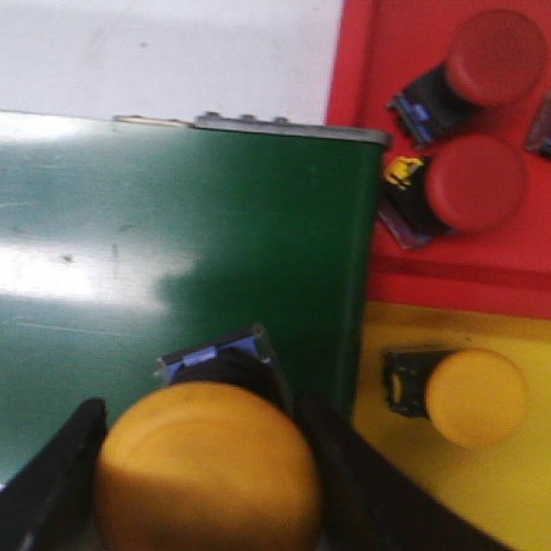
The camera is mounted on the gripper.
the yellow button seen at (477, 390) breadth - 3.7 cm
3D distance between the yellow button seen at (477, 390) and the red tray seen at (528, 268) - 10.8 cm
